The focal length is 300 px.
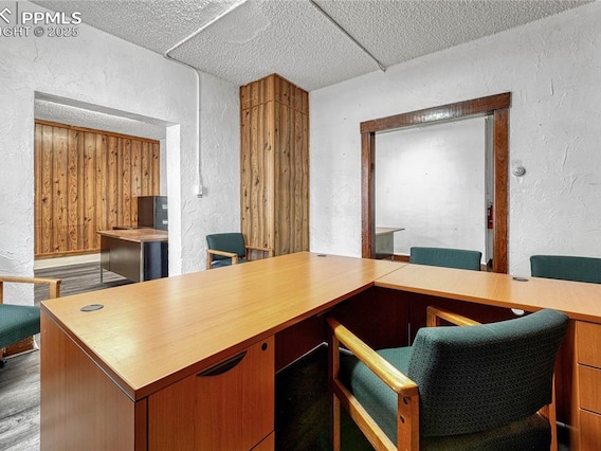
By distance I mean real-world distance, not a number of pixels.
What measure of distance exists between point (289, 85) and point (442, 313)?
3360 millimetres

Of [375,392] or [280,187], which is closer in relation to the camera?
[375,392]

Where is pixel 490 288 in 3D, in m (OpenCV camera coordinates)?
(0.91, 0.30, 1.49)

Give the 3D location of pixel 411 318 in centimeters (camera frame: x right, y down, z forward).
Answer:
(68, 58, 191)

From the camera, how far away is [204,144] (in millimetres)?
3577

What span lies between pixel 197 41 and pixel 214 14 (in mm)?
492

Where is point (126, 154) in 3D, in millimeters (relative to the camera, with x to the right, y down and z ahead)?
(-3785, -1549, 6373)

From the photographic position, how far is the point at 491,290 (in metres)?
1.45

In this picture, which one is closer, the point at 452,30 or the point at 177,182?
the point at 452,30

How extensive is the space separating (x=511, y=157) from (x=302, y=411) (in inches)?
109

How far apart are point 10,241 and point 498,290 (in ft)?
10.8

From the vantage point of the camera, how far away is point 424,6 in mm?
2458

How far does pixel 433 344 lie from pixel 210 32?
3060 mm

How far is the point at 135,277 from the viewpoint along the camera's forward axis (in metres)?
3.75

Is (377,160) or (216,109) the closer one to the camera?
(216,109)

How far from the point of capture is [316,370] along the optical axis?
2103mm

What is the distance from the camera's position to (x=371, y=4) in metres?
2.41

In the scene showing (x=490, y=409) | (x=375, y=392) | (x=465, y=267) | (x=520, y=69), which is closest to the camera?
(x=490, y=409)

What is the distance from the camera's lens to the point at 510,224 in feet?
9.36

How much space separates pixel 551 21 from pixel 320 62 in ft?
6.64

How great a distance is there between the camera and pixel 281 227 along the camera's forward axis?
3.77 m

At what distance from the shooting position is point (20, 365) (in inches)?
81.0

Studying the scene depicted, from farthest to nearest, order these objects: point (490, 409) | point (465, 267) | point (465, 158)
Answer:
point (465, 158) > point (465, 267) > point (490, 409)
